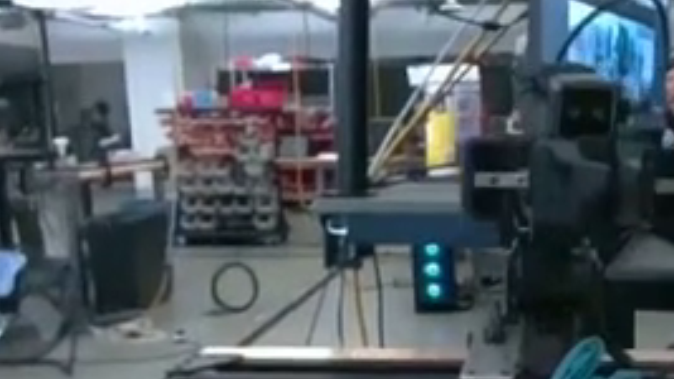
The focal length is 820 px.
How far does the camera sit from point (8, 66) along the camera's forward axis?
15.457ft

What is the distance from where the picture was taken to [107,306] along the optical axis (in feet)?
15.474

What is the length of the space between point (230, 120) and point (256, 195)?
53.9 centimetres

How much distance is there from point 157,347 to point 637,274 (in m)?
3.348

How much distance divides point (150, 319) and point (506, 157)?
4.237 metres

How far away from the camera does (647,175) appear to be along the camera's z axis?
1.883 feet

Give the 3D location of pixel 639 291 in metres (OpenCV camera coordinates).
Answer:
(0.489, 0.163, 1.260)

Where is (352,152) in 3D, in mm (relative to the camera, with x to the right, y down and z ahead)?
(31, -61, 1459)

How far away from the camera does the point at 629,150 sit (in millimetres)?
576

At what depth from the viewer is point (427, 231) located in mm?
1477

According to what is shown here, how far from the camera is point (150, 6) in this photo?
6066mm

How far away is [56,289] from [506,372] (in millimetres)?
4002

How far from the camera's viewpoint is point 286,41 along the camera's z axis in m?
6.107

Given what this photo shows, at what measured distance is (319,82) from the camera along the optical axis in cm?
604.3

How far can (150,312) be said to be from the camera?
15.566 feet

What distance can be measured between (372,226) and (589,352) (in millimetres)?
964

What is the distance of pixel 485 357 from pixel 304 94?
5.268 meters

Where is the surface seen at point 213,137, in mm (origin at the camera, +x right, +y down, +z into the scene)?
(-820, -338, 5872)
